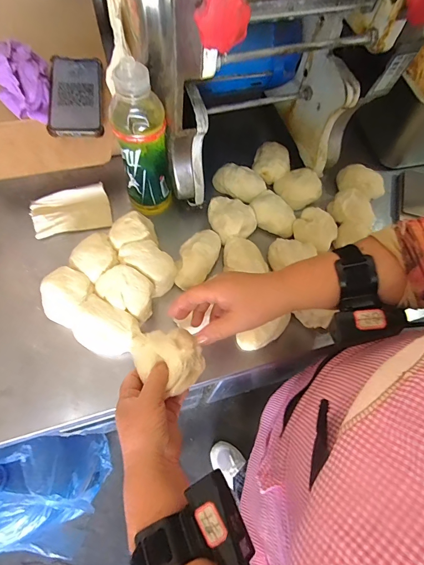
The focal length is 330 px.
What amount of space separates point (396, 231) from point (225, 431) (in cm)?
103.4

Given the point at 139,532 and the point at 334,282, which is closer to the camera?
the point at 139,532

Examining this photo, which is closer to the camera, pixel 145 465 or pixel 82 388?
pixel 145 465

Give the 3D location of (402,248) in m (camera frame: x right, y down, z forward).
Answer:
(0.179, -0.032, 0.311)

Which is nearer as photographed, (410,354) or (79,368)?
(410,354)

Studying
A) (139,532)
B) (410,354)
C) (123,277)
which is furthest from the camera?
(123,277)

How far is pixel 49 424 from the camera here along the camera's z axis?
42.8cm

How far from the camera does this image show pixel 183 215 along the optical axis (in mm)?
578

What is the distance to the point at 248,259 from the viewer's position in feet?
1.62

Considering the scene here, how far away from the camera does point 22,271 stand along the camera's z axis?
50.0 cm

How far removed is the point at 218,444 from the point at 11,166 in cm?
100.5

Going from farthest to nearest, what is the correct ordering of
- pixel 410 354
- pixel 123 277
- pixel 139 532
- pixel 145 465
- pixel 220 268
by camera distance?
pixel 220 268, pixel 123 277, pixel 145 465, pixel 139 532, pixel 410 354

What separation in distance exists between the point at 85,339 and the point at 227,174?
1.121ft

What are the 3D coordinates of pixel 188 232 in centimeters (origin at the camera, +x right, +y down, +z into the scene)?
(-4.4, -9.3, 61.6)

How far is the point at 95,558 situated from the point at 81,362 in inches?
36.45

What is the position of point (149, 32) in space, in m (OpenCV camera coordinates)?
(-0.063, -0.249, 0.330)

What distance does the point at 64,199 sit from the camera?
20.88 inches

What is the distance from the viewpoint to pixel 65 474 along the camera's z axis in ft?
2.72

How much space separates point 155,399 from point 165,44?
14.43 inches

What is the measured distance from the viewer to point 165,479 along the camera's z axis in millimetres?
308

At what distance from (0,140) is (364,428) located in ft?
1.93

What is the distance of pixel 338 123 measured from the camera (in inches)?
19.91

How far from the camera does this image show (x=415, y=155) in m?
0.69
